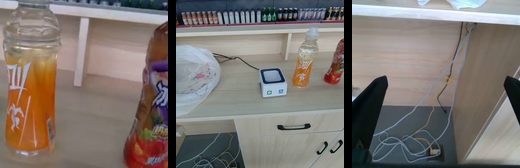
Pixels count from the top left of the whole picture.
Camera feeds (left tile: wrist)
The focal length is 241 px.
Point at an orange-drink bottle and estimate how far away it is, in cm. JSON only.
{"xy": [27, 90], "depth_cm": 28.0}
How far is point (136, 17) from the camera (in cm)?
47.7
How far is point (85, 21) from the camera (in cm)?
50.9
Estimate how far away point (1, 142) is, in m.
0.366
